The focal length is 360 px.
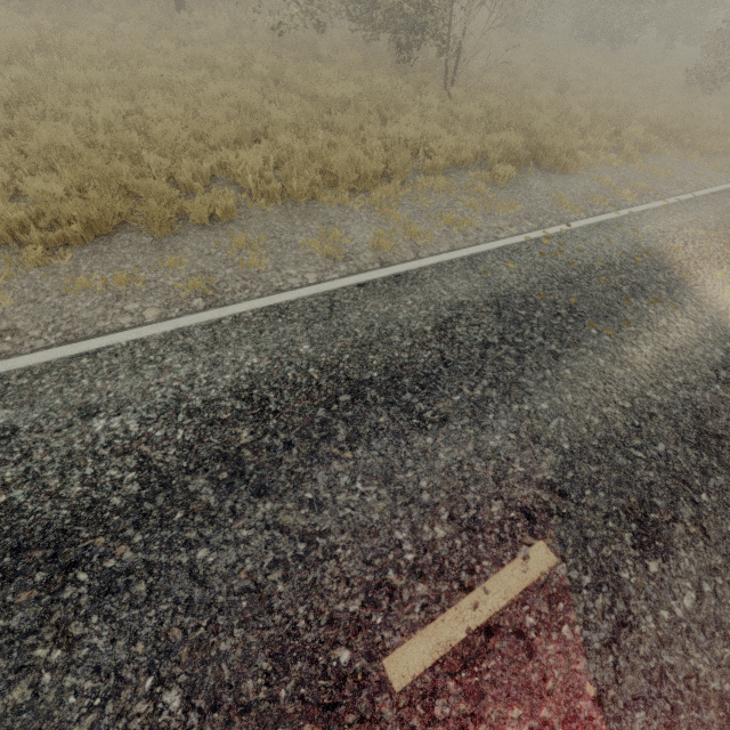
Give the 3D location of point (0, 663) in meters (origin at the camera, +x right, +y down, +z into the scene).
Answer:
(-2.05, 1.68, 2.05)

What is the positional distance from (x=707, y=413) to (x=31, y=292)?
25.3ft

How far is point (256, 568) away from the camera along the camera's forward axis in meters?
2.51

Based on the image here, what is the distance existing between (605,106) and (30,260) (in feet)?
55.1

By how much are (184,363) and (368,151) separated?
21.0 ft

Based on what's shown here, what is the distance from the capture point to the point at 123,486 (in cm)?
276

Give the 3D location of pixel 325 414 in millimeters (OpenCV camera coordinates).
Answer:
(-365, 460, 3387)

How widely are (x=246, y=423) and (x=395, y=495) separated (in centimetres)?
142

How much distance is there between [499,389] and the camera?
12.6 ft

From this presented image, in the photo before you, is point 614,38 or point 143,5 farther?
point 614,38

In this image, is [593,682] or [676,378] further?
[676,378]

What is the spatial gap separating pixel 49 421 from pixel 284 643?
2.58 meters

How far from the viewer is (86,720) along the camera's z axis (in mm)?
1958

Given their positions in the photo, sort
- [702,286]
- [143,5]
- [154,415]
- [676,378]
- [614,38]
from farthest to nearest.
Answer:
[614,38], [143,5], [702,286], [676,378], [154,415]

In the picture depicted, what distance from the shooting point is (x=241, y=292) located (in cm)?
461

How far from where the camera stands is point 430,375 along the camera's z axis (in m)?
3.86

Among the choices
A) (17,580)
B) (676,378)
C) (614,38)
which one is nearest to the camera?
(17,580)

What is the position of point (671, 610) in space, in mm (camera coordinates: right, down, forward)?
(2260, 1814, 2693)

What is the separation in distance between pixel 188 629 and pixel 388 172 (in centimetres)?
732

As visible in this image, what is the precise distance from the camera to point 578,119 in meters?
11.3

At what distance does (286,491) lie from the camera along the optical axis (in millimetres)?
2877

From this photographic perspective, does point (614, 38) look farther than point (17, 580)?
Yes

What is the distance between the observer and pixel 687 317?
5.15 metres
